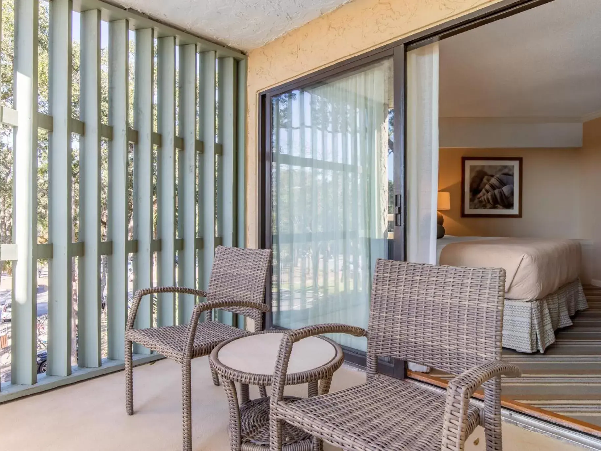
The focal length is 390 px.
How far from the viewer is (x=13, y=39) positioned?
2307 mm

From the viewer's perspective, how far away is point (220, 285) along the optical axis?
7.68 ft

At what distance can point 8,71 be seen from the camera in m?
2.36

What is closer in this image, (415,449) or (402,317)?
(415,449)

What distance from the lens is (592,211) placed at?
5656mm

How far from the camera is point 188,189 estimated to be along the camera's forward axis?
303 cm

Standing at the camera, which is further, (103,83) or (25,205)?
(103,83)

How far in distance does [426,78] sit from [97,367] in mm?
2735

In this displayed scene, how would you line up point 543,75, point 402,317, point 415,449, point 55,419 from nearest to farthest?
1. point 415,449
2. point 402,317
3. point 55,419
4. point 543,75

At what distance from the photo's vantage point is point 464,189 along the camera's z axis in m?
6.23

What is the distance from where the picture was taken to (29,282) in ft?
7.43

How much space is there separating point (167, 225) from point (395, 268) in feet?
6.22

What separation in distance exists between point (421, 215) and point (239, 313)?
3.97ft

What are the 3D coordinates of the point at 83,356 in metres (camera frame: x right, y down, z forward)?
(-1.40, 0.84, 2.53)

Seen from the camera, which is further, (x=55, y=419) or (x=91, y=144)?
(x=91, y=144)

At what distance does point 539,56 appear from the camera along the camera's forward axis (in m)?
3.45

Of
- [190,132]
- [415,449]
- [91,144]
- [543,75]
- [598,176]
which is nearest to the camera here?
[415,449]

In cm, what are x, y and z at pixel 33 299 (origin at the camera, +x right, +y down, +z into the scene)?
(-155, 43, 228)

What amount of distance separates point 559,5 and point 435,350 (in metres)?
2.56

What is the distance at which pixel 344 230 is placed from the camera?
2.73 meters

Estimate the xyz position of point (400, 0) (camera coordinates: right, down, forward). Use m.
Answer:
(0.58, -1.30, 2.27)

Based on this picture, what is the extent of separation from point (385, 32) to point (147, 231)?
2037mm

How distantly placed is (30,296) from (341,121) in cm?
222
